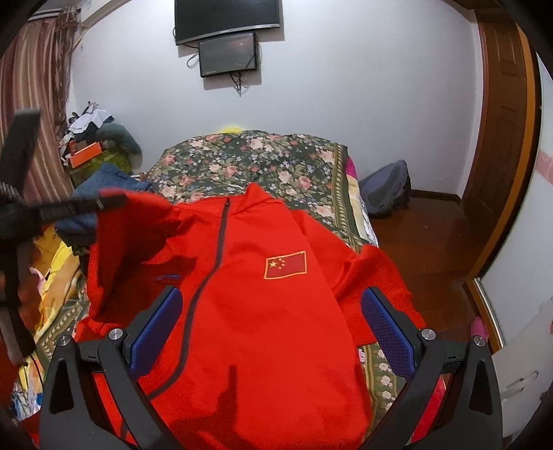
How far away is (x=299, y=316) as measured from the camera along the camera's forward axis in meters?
0.211

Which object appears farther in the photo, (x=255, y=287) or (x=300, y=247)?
(x=300, y=247)

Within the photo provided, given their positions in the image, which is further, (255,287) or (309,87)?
(309,87)

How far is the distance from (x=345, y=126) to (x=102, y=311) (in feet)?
5.363

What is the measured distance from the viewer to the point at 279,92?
1.241 meters

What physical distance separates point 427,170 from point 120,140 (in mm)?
2616

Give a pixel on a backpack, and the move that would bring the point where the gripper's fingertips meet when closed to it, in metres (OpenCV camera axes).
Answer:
(385,193), offset (0.790, -0.287, 1.142)

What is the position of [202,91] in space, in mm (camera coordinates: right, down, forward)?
(-488, -1006, 1249)

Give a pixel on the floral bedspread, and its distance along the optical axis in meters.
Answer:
[259,155], 0.717 meters

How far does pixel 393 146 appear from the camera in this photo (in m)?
1.375

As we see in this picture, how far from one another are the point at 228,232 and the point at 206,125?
1374mm

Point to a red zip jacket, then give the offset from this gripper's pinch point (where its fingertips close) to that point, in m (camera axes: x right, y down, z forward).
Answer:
[276, 346], offset (0.006, 0.074, 0.052)

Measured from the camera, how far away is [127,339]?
0.062 meters

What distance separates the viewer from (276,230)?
33.6cm

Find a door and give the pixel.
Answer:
(500, 138)

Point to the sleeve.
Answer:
(117, 249)

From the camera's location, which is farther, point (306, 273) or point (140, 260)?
point (140, 260)

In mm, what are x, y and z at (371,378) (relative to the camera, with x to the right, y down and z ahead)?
(106, 154, 163)

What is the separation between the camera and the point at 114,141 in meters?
1.268

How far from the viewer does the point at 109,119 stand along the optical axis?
4.011 ft

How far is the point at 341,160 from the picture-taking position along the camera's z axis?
735 millimetres

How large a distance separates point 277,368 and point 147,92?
1892mm
